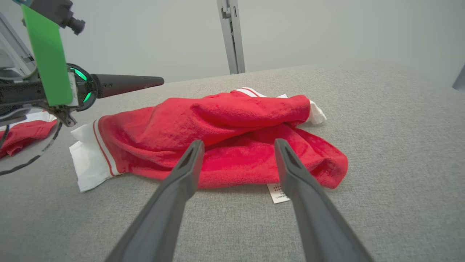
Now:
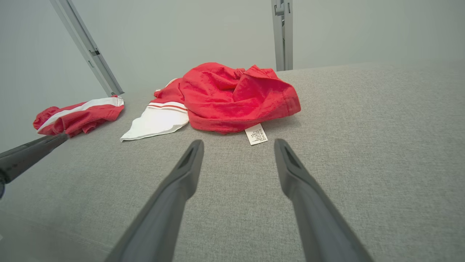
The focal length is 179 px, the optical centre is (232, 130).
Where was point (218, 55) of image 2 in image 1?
[169, 58]
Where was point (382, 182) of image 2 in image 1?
hidden
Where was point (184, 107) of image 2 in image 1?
hidden
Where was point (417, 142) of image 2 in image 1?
[333, 142]
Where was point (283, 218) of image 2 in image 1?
[211, 229]
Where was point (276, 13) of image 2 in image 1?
[224, 16]
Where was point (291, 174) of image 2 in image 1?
on the gripper
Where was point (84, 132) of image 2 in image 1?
[9, 154]
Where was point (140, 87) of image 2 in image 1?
hidden
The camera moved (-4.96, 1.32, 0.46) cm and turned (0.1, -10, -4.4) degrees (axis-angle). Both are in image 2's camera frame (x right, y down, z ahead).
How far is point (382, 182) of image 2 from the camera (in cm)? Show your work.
Match in image 1: hidden, so can't triangulate
Depth by eye ≈ 18.2 cm
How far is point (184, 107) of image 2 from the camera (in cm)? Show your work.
Match in image 1: hidden, so can't triangulate
Depth by eye ≈ 36.8 cm
